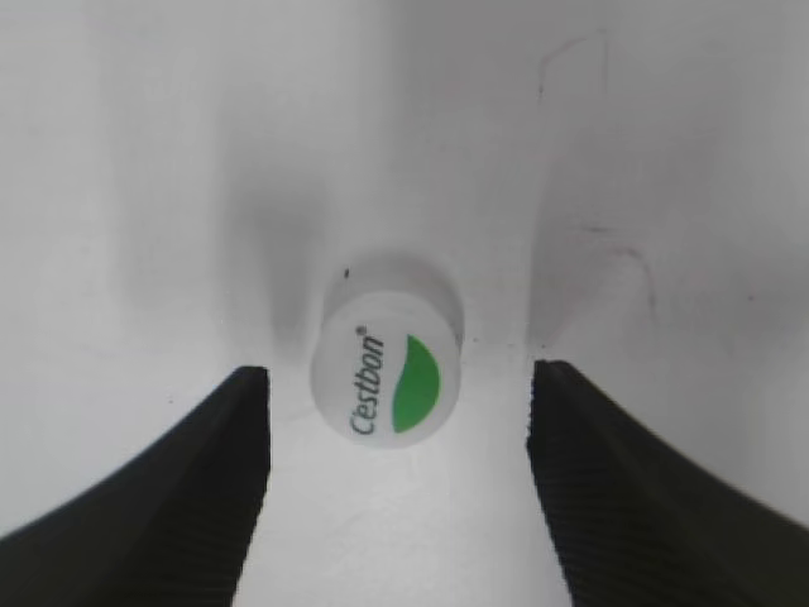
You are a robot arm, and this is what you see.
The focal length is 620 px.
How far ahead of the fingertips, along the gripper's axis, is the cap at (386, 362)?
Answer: Estimated 7 mm.
